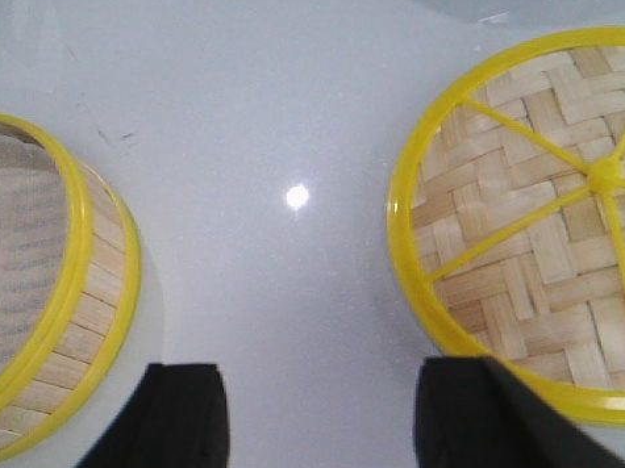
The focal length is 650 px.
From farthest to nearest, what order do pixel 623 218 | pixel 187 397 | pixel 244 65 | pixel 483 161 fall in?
pixel 244 65, pixel 483 161, pixel 623 218, pixel 187 397

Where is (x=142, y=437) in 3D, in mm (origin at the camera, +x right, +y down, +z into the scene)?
(-23, 28, 89)

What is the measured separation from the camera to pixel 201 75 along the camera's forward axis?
1.570ft

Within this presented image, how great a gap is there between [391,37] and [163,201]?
0.631 feet

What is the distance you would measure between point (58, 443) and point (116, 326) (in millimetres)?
78

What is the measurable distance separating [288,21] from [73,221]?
0.220 meters

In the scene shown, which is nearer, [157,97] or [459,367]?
[459,367]

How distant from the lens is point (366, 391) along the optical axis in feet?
1.170

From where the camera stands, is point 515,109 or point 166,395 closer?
point 166,395

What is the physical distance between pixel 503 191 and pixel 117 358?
251mm

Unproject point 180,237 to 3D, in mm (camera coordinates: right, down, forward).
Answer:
(-87, 2, 427)

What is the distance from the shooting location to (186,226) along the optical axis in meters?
0.430

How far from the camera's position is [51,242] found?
409 millimetres

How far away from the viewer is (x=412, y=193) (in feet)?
1.222

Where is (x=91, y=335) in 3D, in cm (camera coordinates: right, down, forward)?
(-12.9, 6.0, 37.9)

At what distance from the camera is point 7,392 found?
0.343m

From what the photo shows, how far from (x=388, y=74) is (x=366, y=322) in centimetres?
17.1

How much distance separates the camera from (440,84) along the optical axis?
0.421 metres

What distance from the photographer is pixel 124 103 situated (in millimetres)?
488

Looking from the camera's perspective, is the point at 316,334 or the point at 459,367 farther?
the point at 316,334

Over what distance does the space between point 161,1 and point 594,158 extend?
0.357 meters

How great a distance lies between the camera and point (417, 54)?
435 mm

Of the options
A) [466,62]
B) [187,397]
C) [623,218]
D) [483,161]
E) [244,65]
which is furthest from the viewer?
[244,65]
